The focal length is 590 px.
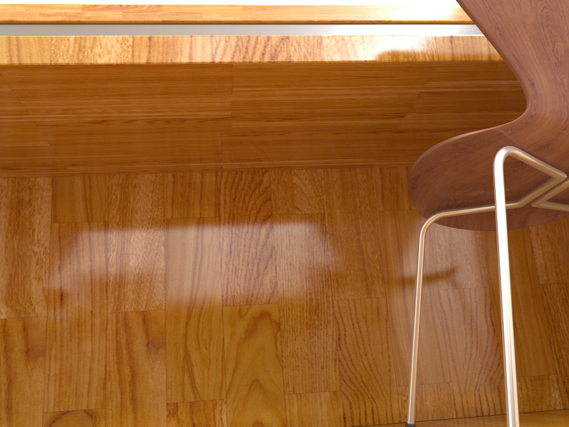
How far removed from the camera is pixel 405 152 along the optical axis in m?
1.28

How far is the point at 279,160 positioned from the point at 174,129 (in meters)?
0.26

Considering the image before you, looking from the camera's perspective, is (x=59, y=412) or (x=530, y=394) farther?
(x=530, y=394)

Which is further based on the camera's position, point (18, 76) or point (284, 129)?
point (284, 129)

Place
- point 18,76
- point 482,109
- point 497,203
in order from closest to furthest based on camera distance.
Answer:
1. point 497,203
2. point 18,76
3. point 482,109

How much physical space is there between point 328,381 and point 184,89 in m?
0.65

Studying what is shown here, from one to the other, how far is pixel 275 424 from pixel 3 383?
537 millimetres

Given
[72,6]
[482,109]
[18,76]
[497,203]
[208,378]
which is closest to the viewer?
[497,203]

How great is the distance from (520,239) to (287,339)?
0.58 m

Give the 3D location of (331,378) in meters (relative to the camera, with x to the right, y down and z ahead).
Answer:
(0.10, 0.34, 1.21)

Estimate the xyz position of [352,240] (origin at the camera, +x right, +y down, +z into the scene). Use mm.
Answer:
(151, 60, 1298)

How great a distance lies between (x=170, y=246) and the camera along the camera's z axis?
1.25 m

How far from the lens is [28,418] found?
3.70 feet

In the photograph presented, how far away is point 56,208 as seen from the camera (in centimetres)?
126

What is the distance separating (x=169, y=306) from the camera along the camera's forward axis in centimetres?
122

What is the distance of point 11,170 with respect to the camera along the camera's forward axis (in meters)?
1.22

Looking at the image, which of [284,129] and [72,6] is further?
[72,6]

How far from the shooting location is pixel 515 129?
75cm

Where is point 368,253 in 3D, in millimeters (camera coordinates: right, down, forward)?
(184, 88, 1293)

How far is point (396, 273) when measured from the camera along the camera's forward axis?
1.28 meters

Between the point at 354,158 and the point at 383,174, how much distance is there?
3.9 inches

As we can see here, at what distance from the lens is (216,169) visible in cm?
130

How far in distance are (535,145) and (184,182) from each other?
2.50ft
